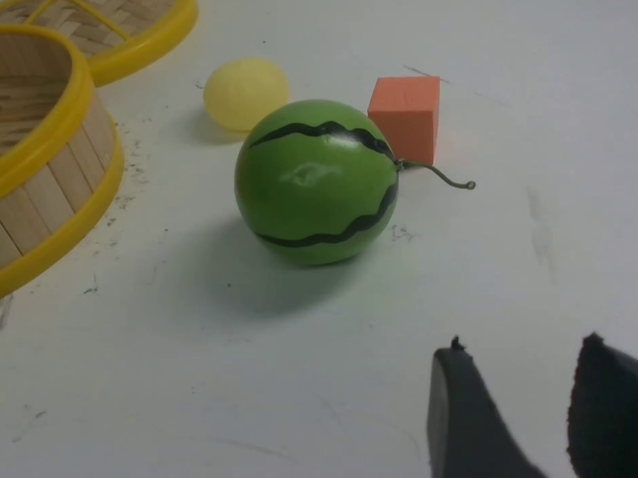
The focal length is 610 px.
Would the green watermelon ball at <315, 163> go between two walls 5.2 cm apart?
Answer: no
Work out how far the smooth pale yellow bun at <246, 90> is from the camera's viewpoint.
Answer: 37.9 cm
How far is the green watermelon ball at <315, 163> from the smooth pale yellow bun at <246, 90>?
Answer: 14.3 cm
